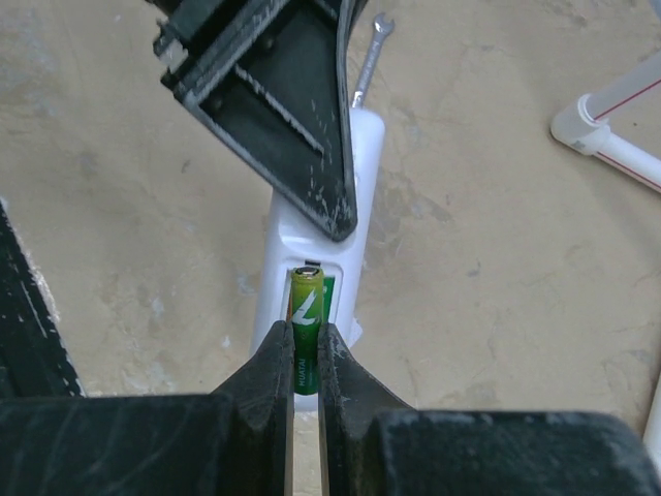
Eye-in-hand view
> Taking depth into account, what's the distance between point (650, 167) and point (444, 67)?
approx 22.5 centimetres
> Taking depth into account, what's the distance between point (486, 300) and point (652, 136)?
approx 27.8 centimetres
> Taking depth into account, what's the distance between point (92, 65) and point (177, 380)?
approx 27.2 centimetres
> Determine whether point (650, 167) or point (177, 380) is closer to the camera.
Point (177, 380) is closest.
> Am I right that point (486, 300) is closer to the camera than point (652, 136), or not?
yes
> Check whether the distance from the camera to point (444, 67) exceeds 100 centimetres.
no
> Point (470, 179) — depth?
About 43.2 centimetres.
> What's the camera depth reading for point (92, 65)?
37.1 centimetres.
